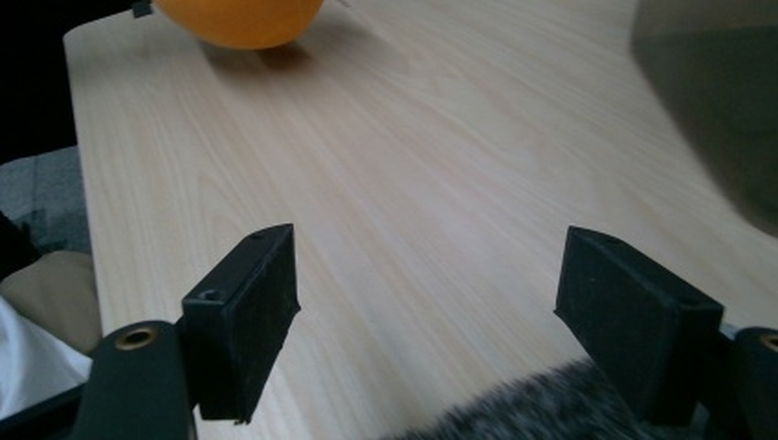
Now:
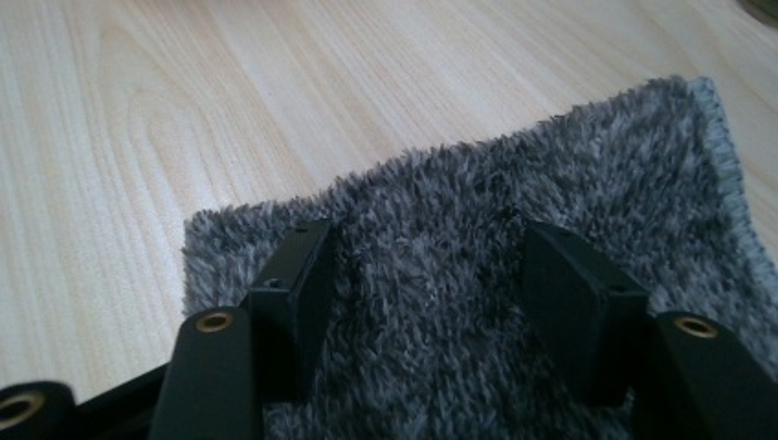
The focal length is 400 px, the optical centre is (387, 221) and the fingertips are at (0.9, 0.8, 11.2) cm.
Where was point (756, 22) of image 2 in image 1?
[760, 233]
